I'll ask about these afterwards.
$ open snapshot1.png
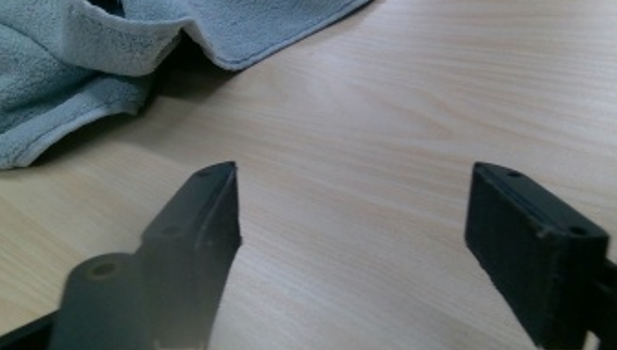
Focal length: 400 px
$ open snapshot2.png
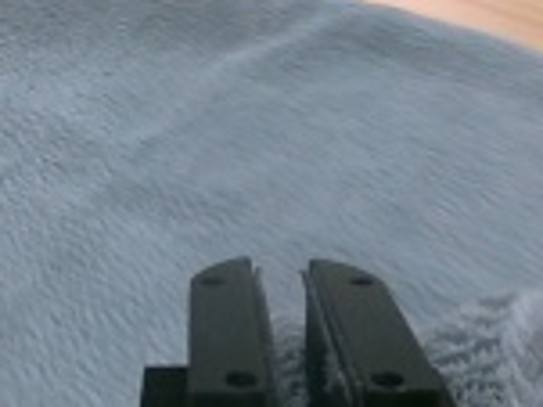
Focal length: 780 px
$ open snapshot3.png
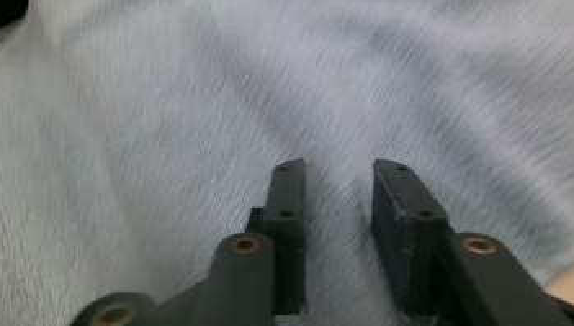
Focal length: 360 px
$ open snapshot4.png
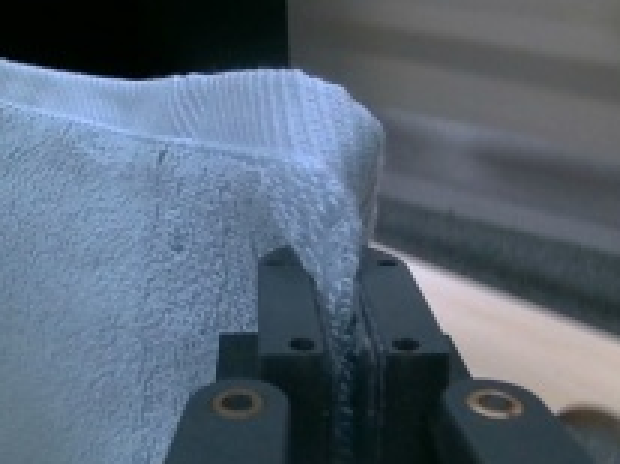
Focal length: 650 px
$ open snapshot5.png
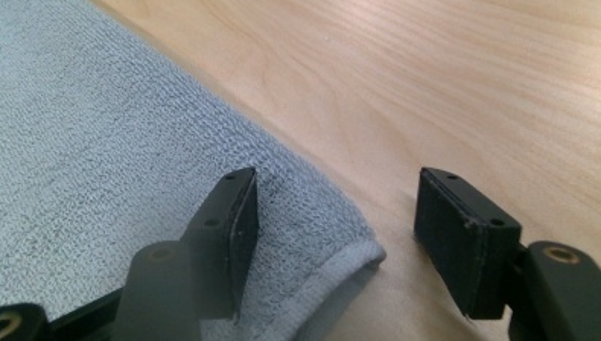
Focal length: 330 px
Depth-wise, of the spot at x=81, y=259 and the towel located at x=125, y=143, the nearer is the spot at x=81, y=259.
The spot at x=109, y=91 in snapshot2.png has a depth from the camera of 283 millimetres.
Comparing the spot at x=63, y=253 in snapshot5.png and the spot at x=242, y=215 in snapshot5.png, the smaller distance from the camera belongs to the spot at x=242, y=215 in snapshot5.png.
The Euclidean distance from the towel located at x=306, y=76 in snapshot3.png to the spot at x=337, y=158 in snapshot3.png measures 41 millimetres.
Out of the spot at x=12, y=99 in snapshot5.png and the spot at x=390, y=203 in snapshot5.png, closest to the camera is the spot at x=390, y=203 in snapshot5.png.
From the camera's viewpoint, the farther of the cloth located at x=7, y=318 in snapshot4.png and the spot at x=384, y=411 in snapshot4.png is the cloth located at x=7, y=318 in snapshot4.png.
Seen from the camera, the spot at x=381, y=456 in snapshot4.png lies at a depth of 80 millimetres.
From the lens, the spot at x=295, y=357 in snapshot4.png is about 78 millimetres away.
